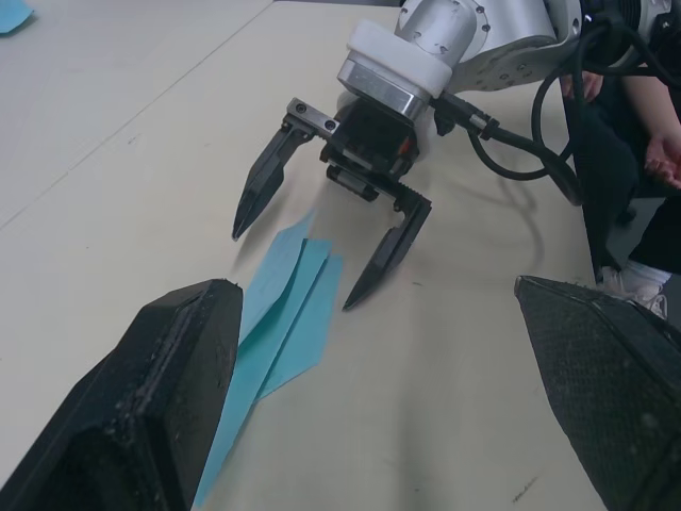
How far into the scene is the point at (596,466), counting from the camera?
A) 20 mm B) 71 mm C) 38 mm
B
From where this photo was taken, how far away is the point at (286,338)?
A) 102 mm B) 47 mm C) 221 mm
C
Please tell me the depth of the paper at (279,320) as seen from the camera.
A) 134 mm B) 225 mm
B
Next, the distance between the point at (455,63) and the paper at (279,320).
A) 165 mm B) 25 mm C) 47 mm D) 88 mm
A
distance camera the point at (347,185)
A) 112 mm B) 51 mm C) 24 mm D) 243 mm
D
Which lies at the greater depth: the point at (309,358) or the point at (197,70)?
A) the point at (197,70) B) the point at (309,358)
A
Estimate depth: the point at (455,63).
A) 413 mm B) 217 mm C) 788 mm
B
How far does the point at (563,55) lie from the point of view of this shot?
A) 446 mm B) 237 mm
B
